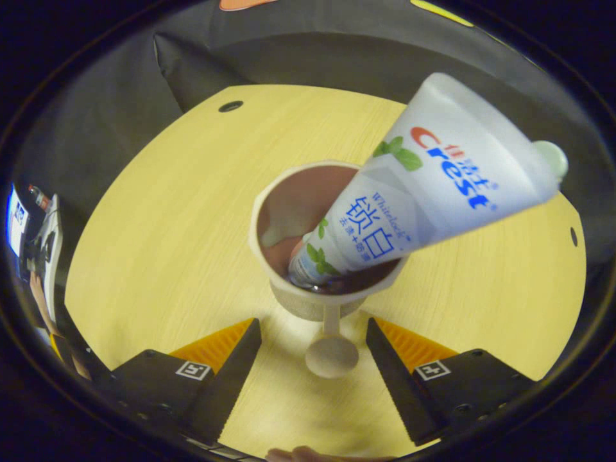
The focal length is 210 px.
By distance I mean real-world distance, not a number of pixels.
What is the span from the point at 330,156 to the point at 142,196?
322 mm

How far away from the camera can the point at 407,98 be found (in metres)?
0.298

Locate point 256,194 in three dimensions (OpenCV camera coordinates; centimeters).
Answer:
(-6.2, -5.0, 24.2)

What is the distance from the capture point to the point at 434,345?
0.084 metres

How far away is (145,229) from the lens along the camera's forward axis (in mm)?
238

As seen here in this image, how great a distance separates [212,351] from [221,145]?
1.066 feet

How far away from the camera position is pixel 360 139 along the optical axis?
0.899 feet

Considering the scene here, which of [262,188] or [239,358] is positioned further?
[262,188]

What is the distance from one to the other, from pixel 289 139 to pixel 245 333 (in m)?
0.288

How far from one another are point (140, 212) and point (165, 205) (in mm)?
63

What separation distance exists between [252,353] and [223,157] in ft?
0.957

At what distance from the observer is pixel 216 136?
1.003 ft

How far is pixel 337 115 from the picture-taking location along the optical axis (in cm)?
30.6

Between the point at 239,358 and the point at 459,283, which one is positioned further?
the point at 459,283

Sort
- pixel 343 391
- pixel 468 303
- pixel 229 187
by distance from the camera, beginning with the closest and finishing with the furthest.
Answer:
pixel 343 391 < pixel 468 303 < pixel 229 187

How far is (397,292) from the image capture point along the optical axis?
0.182 meters

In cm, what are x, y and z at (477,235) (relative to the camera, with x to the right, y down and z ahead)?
(21.7, 0.5, 19.8)

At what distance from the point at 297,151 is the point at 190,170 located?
171mm

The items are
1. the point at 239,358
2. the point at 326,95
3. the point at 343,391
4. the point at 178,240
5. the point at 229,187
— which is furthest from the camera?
the point at 326,95

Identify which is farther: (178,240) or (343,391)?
(178,240)

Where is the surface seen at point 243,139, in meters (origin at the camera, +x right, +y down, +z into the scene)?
(-0.105, -0.169, 0.292)

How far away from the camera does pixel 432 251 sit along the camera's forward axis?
0.643ft

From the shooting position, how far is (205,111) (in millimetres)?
362
